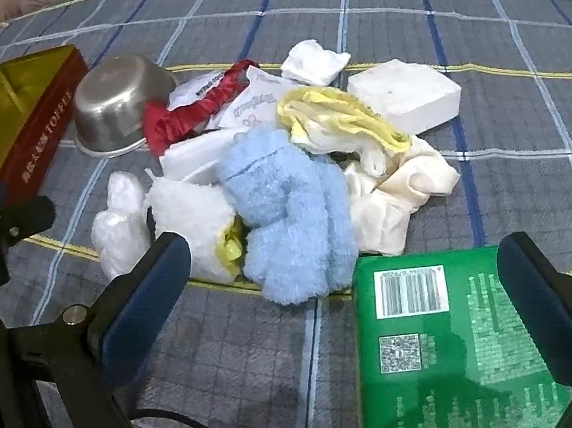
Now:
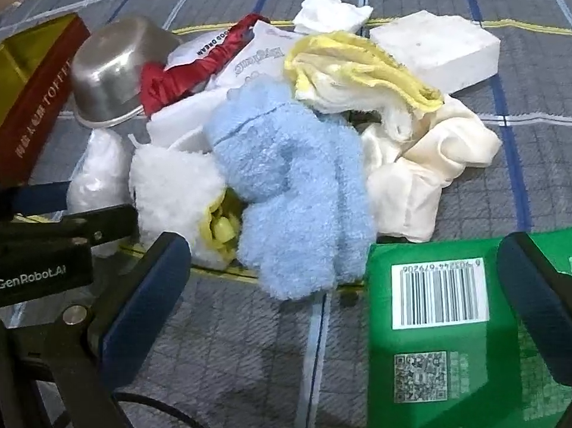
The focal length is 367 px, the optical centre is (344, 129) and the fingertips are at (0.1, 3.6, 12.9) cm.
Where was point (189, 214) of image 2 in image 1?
[206, 237]
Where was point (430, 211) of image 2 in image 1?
[400, 233]
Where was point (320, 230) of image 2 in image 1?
[315, 249]
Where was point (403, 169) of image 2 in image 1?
[379, 198]
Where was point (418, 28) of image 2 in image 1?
[391, 76]
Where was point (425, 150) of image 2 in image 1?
[396, 183]
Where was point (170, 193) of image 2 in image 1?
[188, 219]
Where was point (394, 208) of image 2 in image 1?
[371, 230]
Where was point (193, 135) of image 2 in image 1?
[203, 170]
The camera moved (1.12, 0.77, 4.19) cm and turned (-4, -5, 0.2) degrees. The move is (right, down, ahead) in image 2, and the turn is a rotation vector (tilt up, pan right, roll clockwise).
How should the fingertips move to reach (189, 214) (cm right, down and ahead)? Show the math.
Same point in image 1: (206, 237)
Lens distortion: noticeable, but triangulation still works here
Without the rotation = (206, 237) rotated by (4, 5, -0.2) degrees = (244, 207)
Disparity in x = 244 - 189 = 55 px
Pixels from centre = 244 - 344 = -100 px
Depth = (focal length * move right - pixels from centre * move ahead) / disparity = (367 * 1.12 - (-100) * 4.19) / 55 = (411.04 - (-419)) / 55 = 830.04 / 55 = 15.1 cm
Right of the camera ≈ -6.9 cm
Down from the camera ≈ 3.8 cm
Offset = (right, down, depth) - fingertips = (-6.9, 3.8, 15.1) - (0.1, 3.6, 12.9) = (-7.0, 0.2, 2.2) cm
Between the fingers? no
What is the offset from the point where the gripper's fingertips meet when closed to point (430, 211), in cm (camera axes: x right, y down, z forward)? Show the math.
Same point in image 1: (400, 233)
Lens distortion: small
Without the rotation = (400, 233) rotated by (4, 5, -0.2) degrees = (432, 207)
Disparity in y = 207 - 211 = -4 px, too small to triangulate
Depth ≈ 17.1 cm
Right of the camera ≈ 4.1 cm
Down from the camera ≈ 4.0 cm
Offset = (right, down, depth) - fingertips = (4.1, 4.0, 17.1) - (0.1, 3.6, 12.9) = (4.0, 0.4, 4.2) cm
Between the fingers? no
